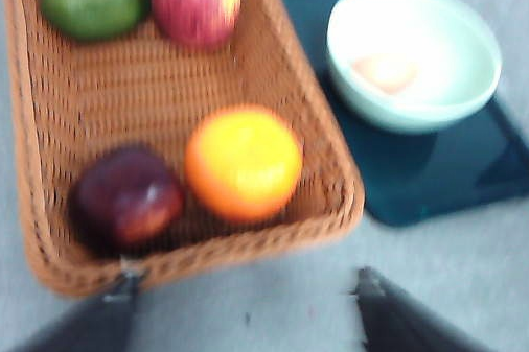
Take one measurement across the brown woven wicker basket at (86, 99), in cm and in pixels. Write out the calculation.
Actual size ≈ 19.6 cm
Edge pixels: (13, 120), (316, 83)
Apparent size = √((316 − 13)² + (120 − 83)²) = 305 px
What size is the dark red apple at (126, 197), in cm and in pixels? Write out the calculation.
Actual size ≈ 6.1 cm
Edge pixels: (79, 229), (169, 169)
Apparent size = √((169 − 79)² + (229 − 169)²) = 108 px
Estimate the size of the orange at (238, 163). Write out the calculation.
Actual size ≈ 7.2 cm
Edge pixels: (185, 163), (301, 163)
Apparent size = 301 − 185 = 116 px
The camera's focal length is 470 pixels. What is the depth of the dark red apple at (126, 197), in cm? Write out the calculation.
Depth = focal length × actual size / apparent size = 470 × 6.1 / 108 = 26.5 cm
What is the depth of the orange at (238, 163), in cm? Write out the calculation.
Depth = focal length × actual size / apparent size = 470 × 7.2 / 116 = 29.2 cm
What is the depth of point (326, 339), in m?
0.309
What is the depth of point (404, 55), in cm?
42.9
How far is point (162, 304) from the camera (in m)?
0.305
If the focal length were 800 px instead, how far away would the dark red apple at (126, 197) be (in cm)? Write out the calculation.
Depth = focal length × actual size / apparent size = 800 × 6.1 / 108 = 45.2 cm
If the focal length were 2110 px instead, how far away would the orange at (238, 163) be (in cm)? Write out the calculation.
Depth = focal length × actual size / apparent size = 2110 × 7.2 / 116 = 131.0 cm
